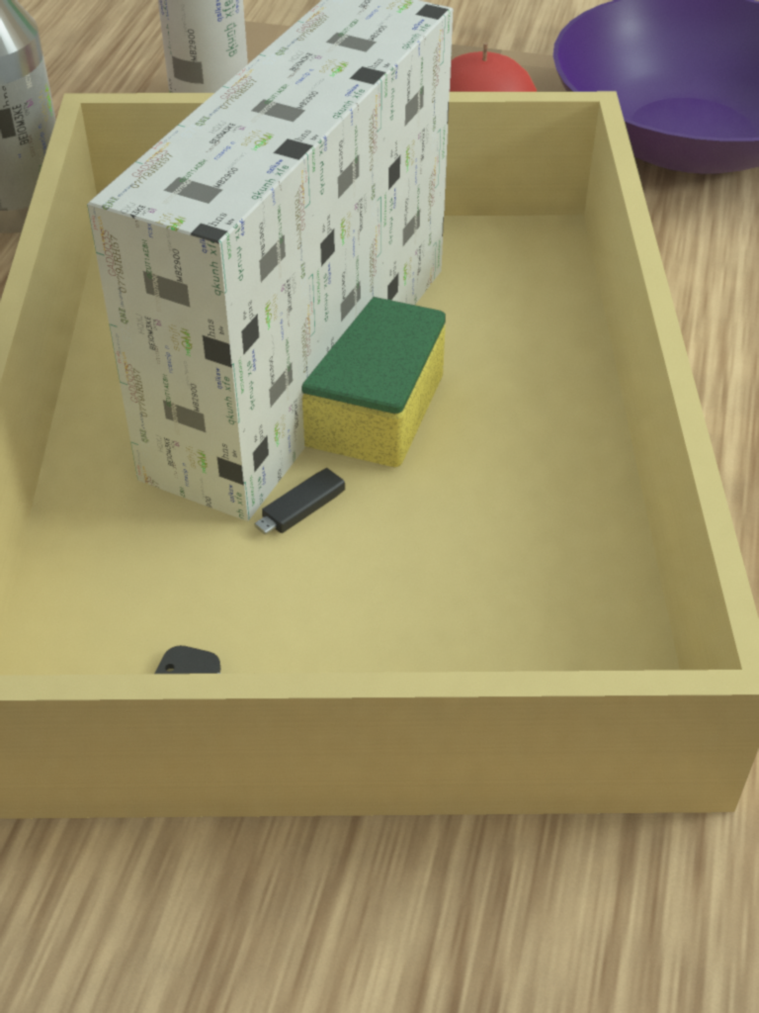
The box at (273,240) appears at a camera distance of 52.2cm.
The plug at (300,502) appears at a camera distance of 58.9cm.
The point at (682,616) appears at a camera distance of 53.0cm.
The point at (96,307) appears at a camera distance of 69.9cm.
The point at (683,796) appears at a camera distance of 48.4cm.
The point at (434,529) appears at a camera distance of 58.8cm.
